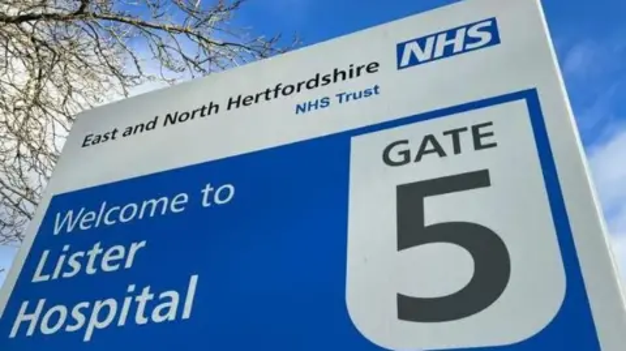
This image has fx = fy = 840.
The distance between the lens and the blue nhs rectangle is 8.2 feet.
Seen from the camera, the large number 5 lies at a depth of 6.8 feet.
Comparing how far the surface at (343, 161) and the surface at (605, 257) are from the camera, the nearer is the surface at (605, 257).
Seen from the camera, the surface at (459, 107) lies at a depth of 7.6 feet.
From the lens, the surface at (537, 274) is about 6.4 feet away.
